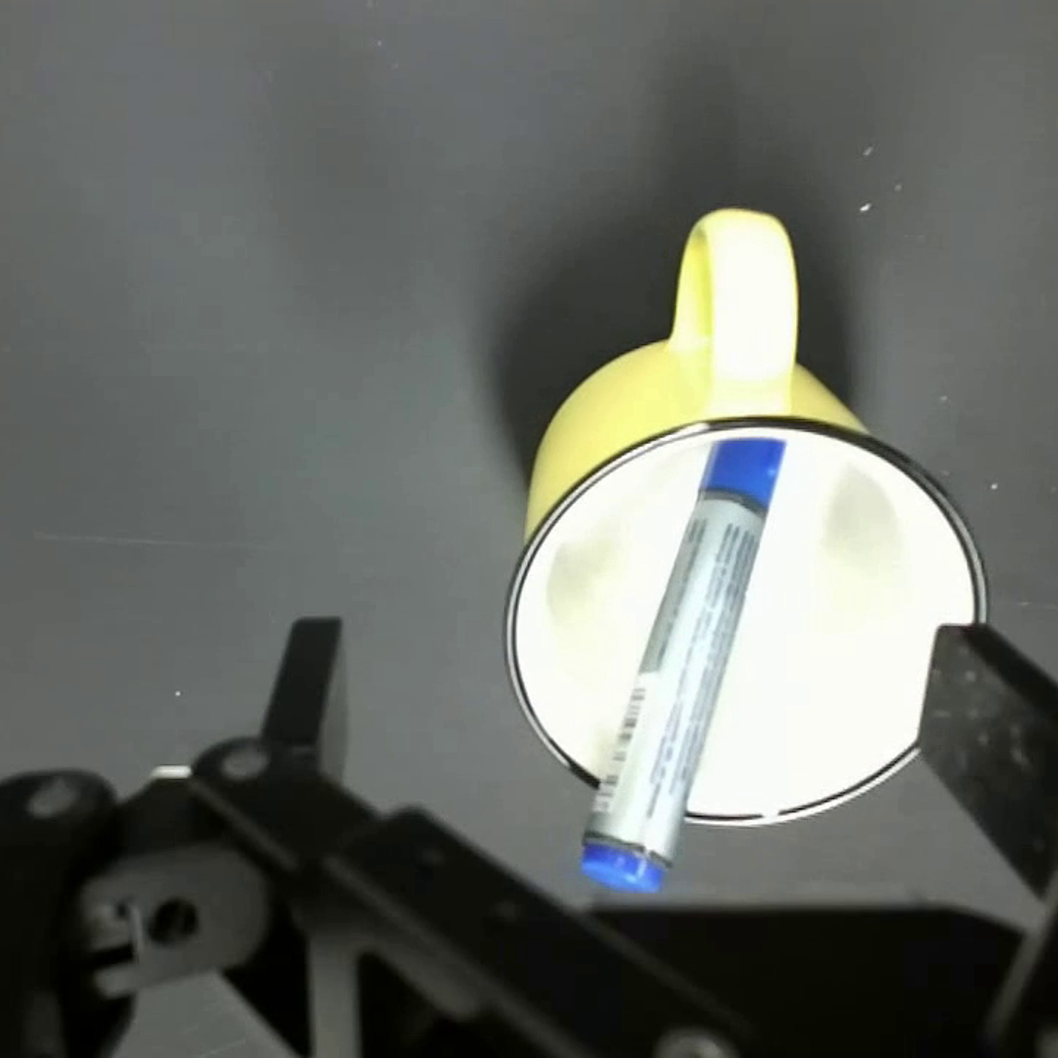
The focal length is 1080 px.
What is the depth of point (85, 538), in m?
0.33
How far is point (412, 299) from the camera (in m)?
0.29
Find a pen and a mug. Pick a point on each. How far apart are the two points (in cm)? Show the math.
Pen: pixel (691, 657), depth ≈ 21.7 cm
Mug: pixel (619, 416), depth ≈ 23.5 cm
Offset across the image ≈ 5.2 cm
Depth offset = 23.5 − 21.7 = 1.8 cm
Total distance = √(offset across the image² + depth offset²) = √(5.2² + 1.8²) = 5.5 cm
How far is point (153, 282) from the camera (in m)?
0.29
